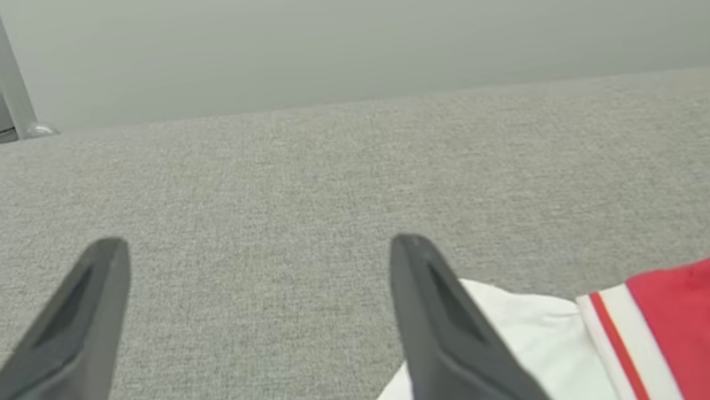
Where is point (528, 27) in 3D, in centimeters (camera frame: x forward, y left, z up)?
(60.6, -14.7, 15.0)

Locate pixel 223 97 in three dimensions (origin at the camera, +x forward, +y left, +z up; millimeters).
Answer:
(633, 129, 102)

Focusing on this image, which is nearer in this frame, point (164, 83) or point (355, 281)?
point (355, 281)

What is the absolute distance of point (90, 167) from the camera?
35.0 cm

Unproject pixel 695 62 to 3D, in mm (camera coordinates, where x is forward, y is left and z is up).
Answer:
(628, -293, 120)

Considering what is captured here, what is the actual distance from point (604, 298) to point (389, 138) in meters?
0.151

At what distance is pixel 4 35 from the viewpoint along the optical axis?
582mm

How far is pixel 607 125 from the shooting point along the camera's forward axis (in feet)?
1.161

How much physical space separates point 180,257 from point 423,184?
0.381 ft

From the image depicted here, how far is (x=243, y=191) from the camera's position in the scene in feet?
1.027

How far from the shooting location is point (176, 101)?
24.88 inches

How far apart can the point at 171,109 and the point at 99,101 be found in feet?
0.240

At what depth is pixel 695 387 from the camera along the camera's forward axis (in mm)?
207

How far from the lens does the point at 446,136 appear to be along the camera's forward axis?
1.161 ft

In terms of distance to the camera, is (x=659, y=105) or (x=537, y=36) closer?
(x=659, y=105)

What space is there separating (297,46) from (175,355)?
0.428 meters

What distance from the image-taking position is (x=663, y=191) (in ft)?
0.984

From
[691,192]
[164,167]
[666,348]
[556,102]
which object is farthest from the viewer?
[556,102]

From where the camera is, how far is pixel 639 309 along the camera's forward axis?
229 millimetres

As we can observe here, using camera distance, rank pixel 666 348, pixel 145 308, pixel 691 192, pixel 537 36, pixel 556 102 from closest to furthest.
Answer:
1. pixel 666 348
2. pixel 145 308
3. pixel 691 192
4. pixel 556 102
5. pixel 537 36

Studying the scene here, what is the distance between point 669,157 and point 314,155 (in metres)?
0.162

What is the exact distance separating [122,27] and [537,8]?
1.209 ft

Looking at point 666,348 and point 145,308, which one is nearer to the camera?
point 666,348
